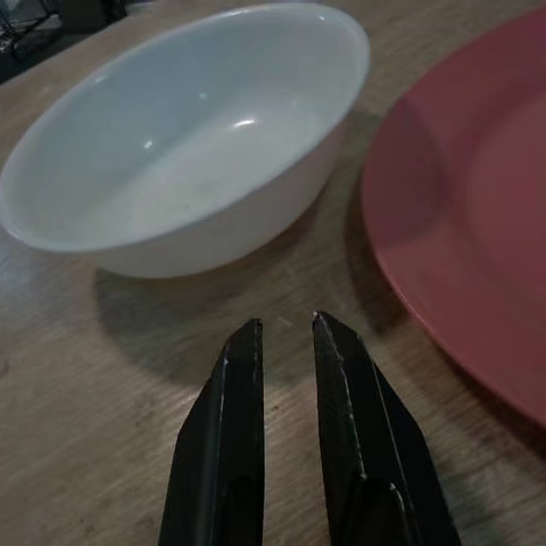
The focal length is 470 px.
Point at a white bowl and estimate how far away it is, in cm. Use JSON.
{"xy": [192, 148], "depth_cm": 22.7}
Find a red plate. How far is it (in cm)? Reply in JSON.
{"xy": [486, 193], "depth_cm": 14.6}
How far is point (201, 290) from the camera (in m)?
0.18
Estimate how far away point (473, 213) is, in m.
0.14
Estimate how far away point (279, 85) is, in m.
0.21
